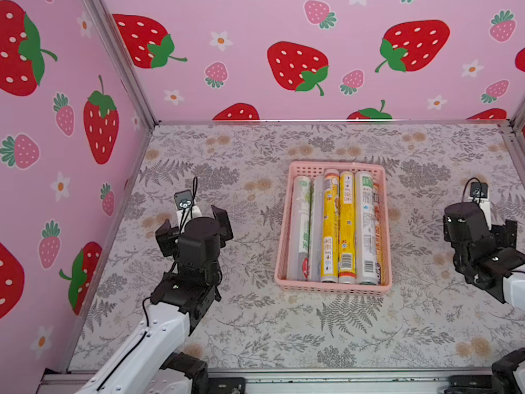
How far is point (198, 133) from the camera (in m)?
1.208
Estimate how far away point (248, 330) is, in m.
0.840
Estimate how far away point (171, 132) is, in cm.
120.9
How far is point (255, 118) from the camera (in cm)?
126.7
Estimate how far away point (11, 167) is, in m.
0.701
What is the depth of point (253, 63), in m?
1.110
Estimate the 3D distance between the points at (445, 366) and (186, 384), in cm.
51.3
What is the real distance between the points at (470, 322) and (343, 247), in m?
0.324
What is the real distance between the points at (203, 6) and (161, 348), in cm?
79.6
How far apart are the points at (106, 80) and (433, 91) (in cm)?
93.3
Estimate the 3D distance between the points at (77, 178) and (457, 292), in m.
0.913
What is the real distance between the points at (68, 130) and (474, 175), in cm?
104.8
